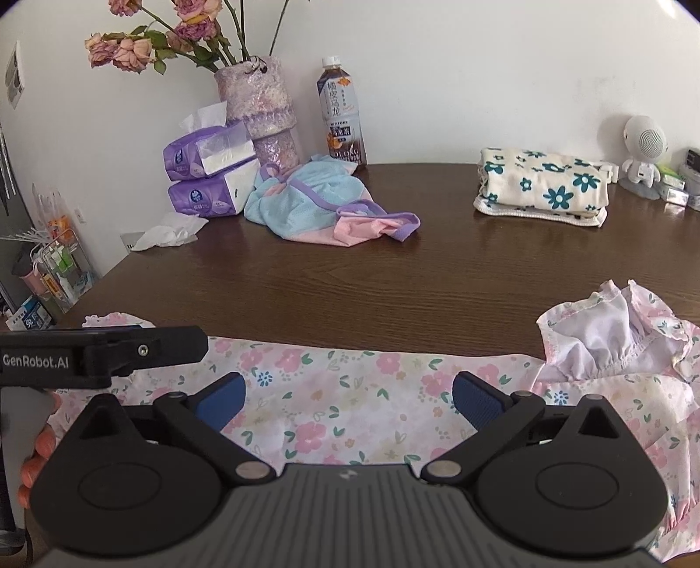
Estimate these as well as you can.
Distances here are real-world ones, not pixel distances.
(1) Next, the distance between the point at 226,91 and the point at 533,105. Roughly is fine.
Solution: Approx. 525 mm.
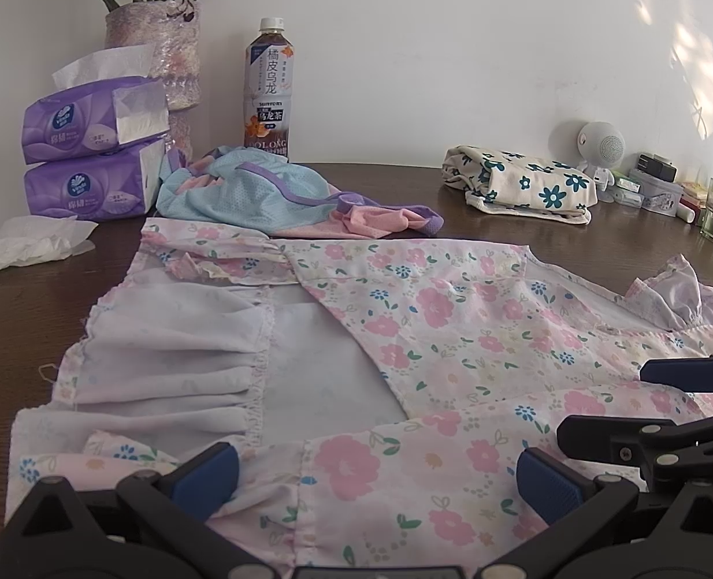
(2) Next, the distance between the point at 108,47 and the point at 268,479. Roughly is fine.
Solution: Approx. 533 mm.
